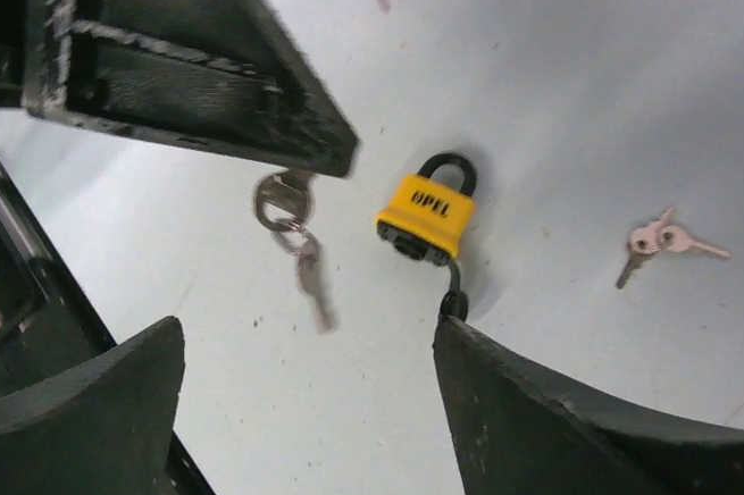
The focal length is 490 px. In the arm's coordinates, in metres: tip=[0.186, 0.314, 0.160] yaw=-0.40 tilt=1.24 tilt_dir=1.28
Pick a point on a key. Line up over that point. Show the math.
Key: pixel (676, 240)
Going straight down, the gripper lands at: (387, 380)
Offset right in the image ≈ 0.155 m
Offset up in the image ≈ 0.065 m
Image right, in the arm's axes = (cos(yaw), sin(yaw)) = (cos(-0.40), sin(-0.40)) = (0.921, -0.389)
Image up, in the arm's axes = (-sin(yaw), cos(yaw)) = (0.389, 0.921)
Move = offset right * image right + offset up * image up = 0.155 * (0.921, -0.389) + 0.065 * (0.389, 0.921) = (0.168, 0.000) m
Target = tip + move = (0.186, 0.314) + (0.168, 0.000) = (0.354, 0.314) m
Length of the move = sqrt(0.168^2 + 0.000^2) = 0.168 m
Lined up before the move (within 0.02 m)? 0.168 >= 0.02, so no
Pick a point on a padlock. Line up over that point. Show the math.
Padlock: pixel (421, 220)
Going straight down, the gripper lands at: (387, 380)
Offset right in the image ≈ 0.029 m
Offset up in the image ≈ 0.081 m
Image right, in the arm's axes = (cos(yaw), sin(yaw)) = (cos(-0.40), sin(-0.40)) = (0.921, -0.389)
Image up, in the arm's axes = (-sin(yaw), cos(yaw)) = (0.389, 0.921)
Move = offset right * image right + offset up * image up = 0.029 * (0.921, -0.389) + 0.081 * (0.389, 0.921) = (0.058, 0.063) m
Target = tip + move = (0.186, 0.314) + (0.058, 0.063) = (0.244, 0.377) m
Length of the move = sqrt(0.058^2 + 0.063^2) = 0.086 m
Lined up before the move (within 0.02 m)? 0.086 >= 0.02, so no
